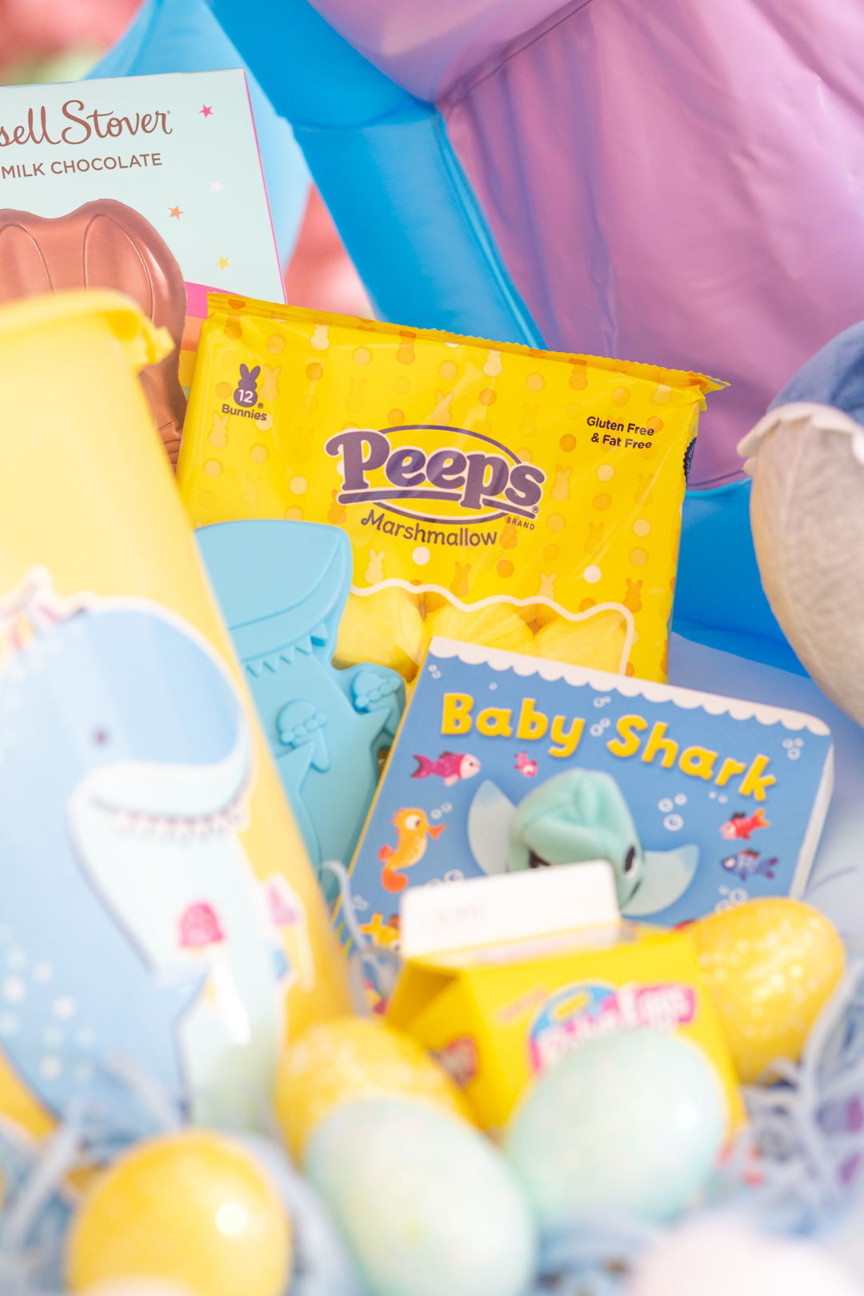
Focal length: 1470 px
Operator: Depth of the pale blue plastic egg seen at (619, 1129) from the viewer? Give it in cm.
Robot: 26.9 cm
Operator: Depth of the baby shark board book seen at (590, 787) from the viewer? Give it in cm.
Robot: 38.9 cm
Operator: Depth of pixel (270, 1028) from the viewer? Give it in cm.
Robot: 30.6 cm
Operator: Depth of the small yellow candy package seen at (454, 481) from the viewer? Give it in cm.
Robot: 48.5 cm
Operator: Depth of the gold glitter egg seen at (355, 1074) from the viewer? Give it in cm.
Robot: 28.7 cm
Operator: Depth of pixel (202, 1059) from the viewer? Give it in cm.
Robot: 29.5 cm
